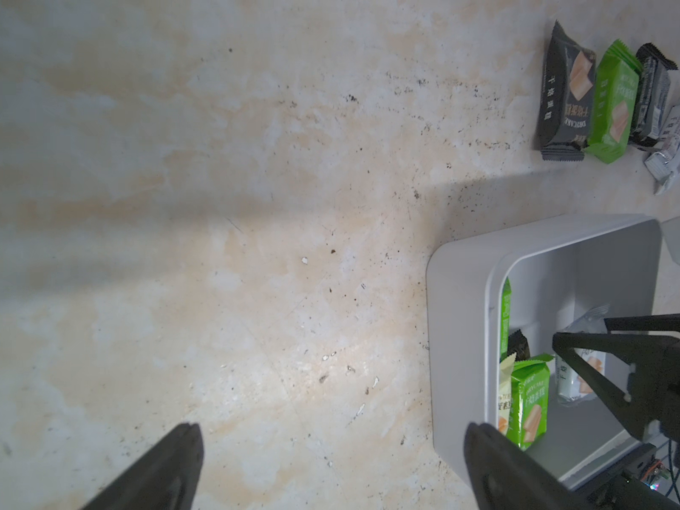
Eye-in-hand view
Q1. Please tell me whether the spot at (633, 431) or the spot at (123, 432) is farther from the camera.
A1. The spot at (633, 431)

Q2. If I drew a straight line from the spot at (518, 244) to the spot at (556, 142), how long would it be?
A2. 10.8cm

Q3. Depth reading at the spot at (518, 244)?
A3. 19.3cm

Q4. the spot at (556, 142) or the spot at (338, 333) nearer to camera
A4. The spot at (338, 333)

